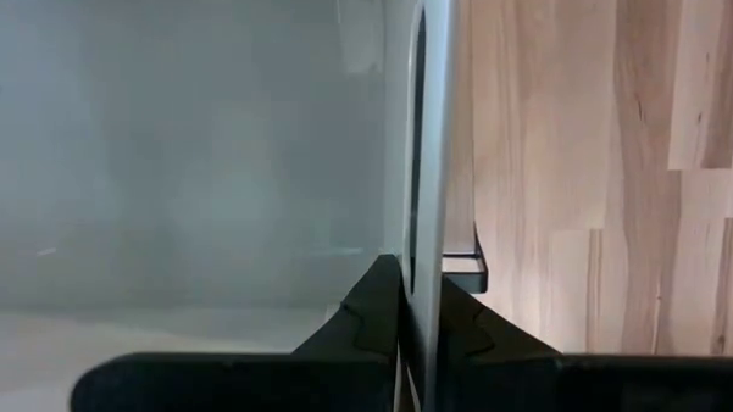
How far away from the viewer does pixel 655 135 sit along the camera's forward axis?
0.309m

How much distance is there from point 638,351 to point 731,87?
0.228m

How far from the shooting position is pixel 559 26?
0.308 m

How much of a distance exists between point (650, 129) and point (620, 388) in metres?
0.349

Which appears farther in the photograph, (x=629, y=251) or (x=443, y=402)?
(x=629, y=251)

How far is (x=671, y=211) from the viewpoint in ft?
1.039

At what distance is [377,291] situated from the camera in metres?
0.081

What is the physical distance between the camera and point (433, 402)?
0.243 feet

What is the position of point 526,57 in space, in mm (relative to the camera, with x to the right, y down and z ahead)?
(130, -120, 318)

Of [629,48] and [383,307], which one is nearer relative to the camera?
[383,307]

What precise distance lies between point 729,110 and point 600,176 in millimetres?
100

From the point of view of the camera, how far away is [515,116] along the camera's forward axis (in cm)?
32.8

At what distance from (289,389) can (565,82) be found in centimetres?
34.7

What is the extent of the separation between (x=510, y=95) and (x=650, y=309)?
0.724ft

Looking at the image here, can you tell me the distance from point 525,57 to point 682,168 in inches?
6.05

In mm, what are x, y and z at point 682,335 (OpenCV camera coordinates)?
(272, 112, 333)

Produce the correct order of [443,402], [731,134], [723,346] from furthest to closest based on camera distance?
[723,346]
[731,134]
[443,402]

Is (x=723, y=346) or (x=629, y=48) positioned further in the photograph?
(x=723, y=346)

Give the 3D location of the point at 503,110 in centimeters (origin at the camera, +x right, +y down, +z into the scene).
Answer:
(11.5, -8.0, 32.9)

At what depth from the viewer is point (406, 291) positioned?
0.290ft

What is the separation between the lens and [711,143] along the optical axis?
0.302 metres

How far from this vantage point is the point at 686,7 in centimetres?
28.8

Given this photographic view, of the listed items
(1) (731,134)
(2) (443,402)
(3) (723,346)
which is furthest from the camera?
(3) (723,346)
